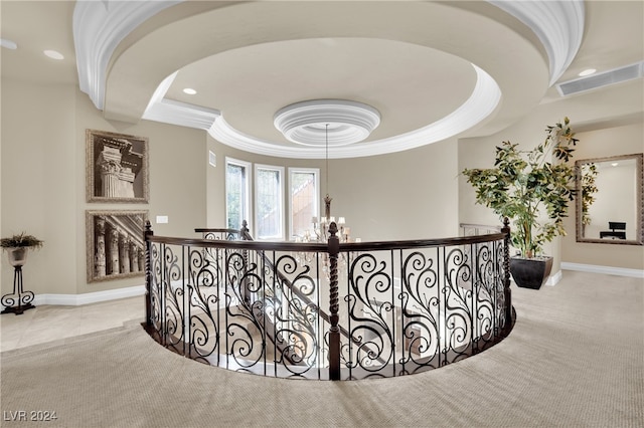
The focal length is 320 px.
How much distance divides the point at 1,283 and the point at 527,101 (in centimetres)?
673

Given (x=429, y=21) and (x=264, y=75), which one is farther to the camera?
(x=264, y=75)

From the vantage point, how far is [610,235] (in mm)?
5441

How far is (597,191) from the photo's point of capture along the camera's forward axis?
5496mm

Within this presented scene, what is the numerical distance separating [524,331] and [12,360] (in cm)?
430

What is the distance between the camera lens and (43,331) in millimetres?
3266

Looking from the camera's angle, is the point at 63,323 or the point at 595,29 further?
the point at 63,323

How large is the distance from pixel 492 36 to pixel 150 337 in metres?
3.83

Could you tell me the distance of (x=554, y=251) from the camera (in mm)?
4727

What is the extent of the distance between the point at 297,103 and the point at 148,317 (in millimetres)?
3309

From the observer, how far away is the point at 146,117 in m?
4.56

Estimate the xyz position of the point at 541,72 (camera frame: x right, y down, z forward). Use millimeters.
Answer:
(2106, -1354, 3064)

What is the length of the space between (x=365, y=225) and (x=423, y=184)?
5.53ft

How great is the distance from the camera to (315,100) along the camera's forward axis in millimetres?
4547

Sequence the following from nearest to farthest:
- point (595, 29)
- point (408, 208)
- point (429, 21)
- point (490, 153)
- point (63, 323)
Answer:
point (429, 21) < point (595, 29) < point (63, 323) < point (490, 153) < point (408, 208)

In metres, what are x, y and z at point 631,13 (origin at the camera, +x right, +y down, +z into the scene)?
(2.54, -1.65, 2.62)

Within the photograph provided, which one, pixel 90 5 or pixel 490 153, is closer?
pixel 90 5

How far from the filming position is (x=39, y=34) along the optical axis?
116 inches

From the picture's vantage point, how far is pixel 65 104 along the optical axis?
4102 mm

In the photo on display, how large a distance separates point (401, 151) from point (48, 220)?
611 centimetres

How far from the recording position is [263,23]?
7.48ft

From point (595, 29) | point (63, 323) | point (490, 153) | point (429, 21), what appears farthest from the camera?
point (490, 153)

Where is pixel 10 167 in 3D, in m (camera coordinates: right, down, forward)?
(-3.79, -0.57, 3.89)
